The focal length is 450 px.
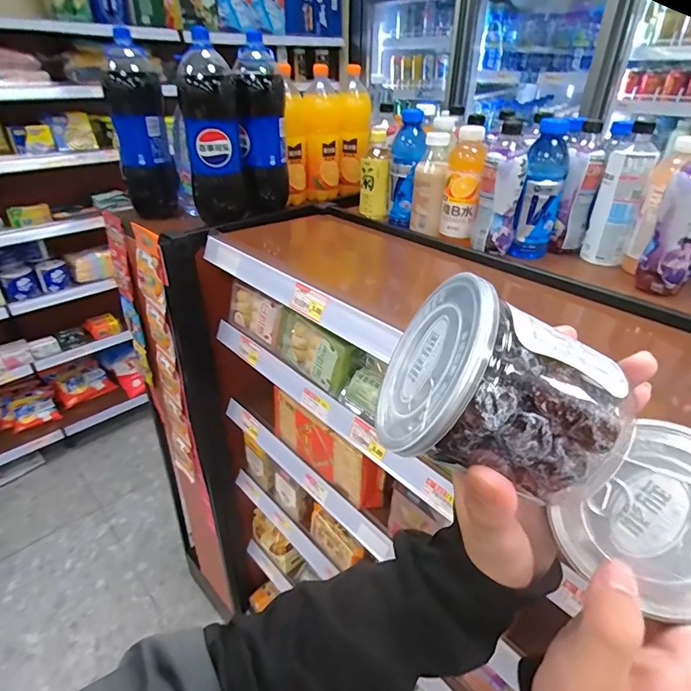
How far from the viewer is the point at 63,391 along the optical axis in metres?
2.111

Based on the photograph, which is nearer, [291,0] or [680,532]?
[680,532]

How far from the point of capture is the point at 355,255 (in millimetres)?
1151

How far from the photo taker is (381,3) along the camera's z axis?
2.323m

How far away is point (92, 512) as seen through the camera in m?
1.847

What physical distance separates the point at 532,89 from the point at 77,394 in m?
2.772

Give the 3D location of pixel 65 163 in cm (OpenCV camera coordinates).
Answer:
(-94.5, -61.6, 150.3)

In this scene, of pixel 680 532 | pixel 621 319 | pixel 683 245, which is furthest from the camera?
pixel 621 319

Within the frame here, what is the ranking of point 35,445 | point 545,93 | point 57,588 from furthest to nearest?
point 545,93, point 35,445, point 57,588

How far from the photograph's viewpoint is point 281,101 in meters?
0.877

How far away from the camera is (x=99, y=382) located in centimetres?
224.4

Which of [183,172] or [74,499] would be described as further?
[74,499]

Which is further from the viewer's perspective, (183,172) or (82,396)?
(82,396)

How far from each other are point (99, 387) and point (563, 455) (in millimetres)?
2457

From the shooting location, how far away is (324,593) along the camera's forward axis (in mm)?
307

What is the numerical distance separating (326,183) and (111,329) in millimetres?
1521

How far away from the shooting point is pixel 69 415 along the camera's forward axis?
83.02 inches

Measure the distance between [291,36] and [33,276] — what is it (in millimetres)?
1651

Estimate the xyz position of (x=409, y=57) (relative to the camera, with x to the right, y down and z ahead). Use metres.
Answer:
(0.338, -1.526, 2.358)

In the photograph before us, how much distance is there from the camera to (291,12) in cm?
214.2

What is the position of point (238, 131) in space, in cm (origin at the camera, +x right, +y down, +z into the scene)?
(-20.1, -40.2, 83.6)

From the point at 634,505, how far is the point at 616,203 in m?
0.624

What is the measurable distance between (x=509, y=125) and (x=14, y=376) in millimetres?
1916
